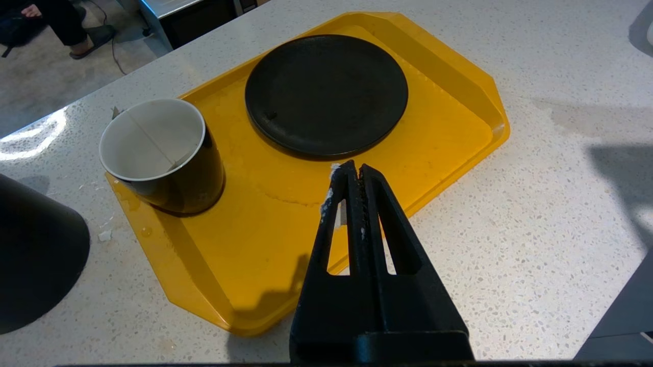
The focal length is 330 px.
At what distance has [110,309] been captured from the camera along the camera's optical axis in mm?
310

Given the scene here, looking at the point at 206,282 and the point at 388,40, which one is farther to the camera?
the point at 388,40

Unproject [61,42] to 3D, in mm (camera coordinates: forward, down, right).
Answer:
(1695, -737, -1368)

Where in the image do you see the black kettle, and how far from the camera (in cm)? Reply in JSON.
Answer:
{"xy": [36, 254], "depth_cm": 28.3}

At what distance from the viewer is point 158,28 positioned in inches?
59.45

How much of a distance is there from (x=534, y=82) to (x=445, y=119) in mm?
147

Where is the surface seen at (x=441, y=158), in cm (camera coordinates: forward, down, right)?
(38.3, -3.2, 13.2)

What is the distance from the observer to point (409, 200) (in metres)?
0.36

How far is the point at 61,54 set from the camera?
1649 millimetres

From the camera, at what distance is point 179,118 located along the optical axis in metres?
0.31

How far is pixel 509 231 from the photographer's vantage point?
0.34m

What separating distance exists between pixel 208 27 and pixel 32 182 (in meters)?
1.43

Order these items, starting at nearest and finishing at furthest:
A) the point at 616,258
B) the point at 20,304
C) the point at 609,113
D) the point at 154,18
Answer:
the point at 20,304 → the point at 616,258 → the point at 609,113 → the point at 154,18

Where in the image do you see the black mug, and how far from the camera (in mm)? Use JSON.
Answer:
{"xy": [158, 152], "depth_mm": 335}

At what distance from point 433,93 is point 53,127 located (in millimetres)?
488

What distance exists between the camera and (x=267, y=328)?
29.0 cm

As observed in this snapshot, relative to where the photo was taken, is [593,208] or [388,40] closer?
[593,208]

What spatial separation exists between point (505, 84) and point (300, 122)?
28.1 cm

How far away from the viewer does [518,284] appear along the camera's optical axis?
0.32 m
